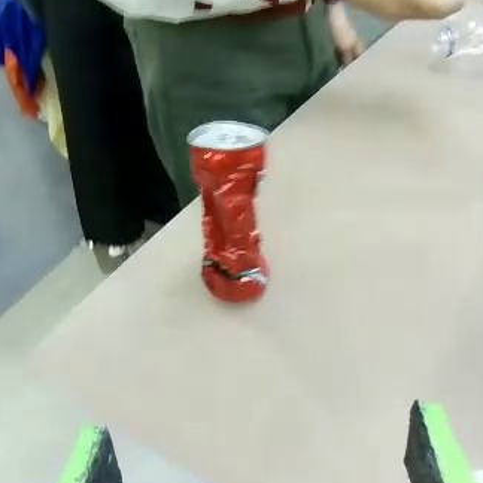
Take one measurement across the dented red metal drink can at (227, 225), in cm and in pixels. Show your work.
Physical size ≈ 13.1 cm
Edge pixels: (227, 121), (227, 301)
Size in the image = 301 − 121 = 180 px
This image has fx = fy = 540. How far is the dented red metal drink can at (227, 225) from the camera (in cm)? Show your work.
Depth = focal length × physical size ÷ size in the image = 540 × 13.1 ÷ 180 = 39.3 cm
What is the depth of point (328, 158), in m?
0.523
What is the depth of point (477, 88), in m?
0.585
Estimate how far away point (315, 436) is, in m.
0.317
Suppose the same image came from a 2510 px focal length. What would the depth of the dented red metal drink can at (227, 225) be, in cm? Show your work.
Depth = focal length × physical size ÷ size in the image = 2510 × 13.1 ÷ 180 = 182.7 cm
